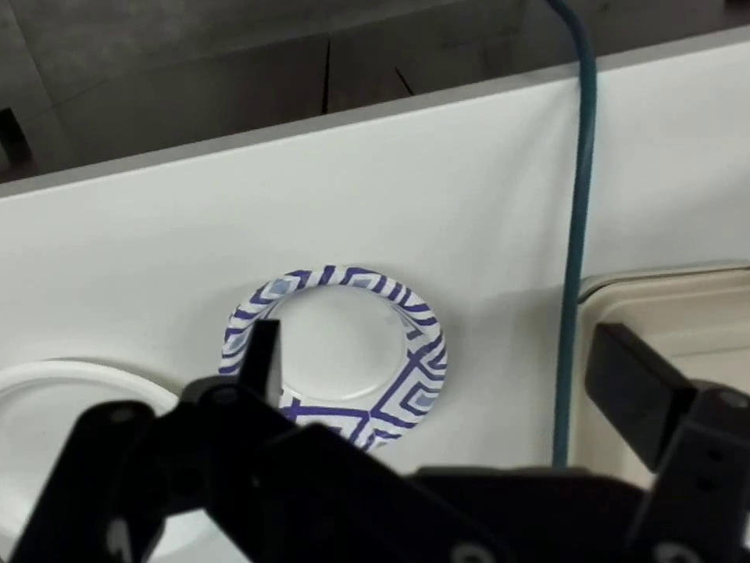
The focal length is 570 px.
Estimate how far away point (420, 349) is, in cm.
38.8
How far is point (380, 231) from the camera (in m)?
0.372
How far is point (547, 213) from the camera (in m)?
0.366
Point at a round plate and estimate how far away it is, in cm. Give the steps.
Pixel: (365, 349)
Endpoints: (238, 305), (439, 389)
Size in the image = sqrt((439 - 238)**2 + (389 - 305)**2) = 218 px
Real size ~ 14.9 cm
Distance from the camera = focal length * real size / size in the image = 570 * 14.9 / 218 = 39.0 cm
